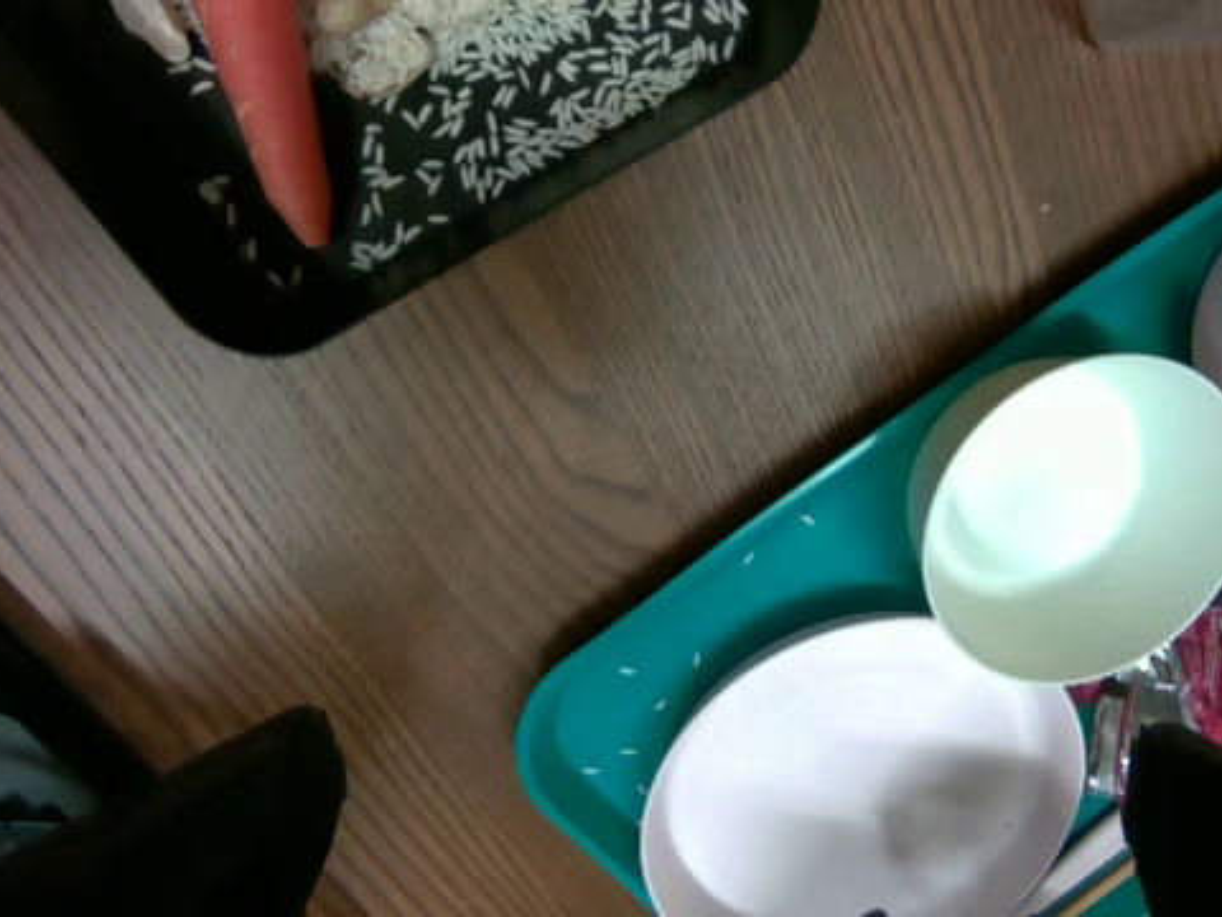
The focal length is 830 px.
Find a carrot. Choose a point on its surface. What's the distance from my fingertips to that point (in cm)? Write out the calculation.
Where the fingertips would meet: pixel (728, 753), depth: about 9.5 cm
Carrot: pixel (260, 47), depth: about 20.2 cm
Ahead = object depth - fingertip depth = 20.2 - 9.5 = 10.7 cm
Right of the fingertips: about -11.7 cm
Down from the fingertips: about -13.6 cm
Distance = sqrt(ahead^2 + right^2 + down^2) = sqrt(10.7^2 + (-11.7)^2 + (-13.6)^2) = 20.9 cm
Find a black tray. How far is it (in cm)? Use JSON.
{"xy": [136, 141], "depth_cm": 22.2}
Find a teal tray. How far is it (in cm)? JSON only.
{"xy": [815, 564], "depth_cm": 30.9}
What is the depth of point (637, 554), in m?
0.299
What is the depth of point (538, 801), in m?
0.305
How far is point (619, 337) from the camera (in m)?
0.271
